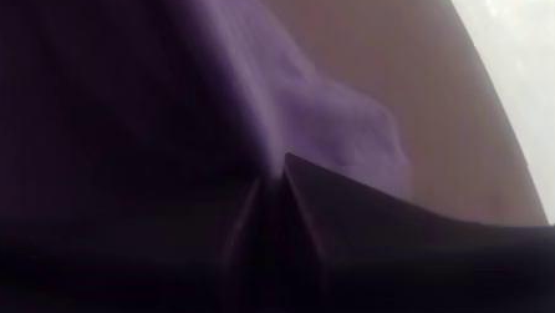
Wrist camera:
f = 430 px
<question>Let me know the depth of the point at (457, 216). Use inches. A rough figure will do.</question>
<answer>9 inches</answer>
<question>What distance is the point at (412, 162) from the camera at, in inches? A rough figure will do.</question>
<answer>8 inches</answer>
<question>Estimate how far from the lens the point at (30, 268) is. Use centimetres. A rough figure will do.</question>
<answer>4 centimetres</answer>
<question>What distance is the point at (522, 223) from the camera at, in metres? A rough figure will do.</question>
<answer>0.26 metres</answer>
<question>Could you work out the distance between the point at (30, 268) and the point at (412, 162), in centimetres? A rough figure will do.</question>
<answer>19 centimetres</answer>
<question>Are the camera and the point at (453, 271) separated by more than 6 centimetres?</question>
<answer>No</answer>
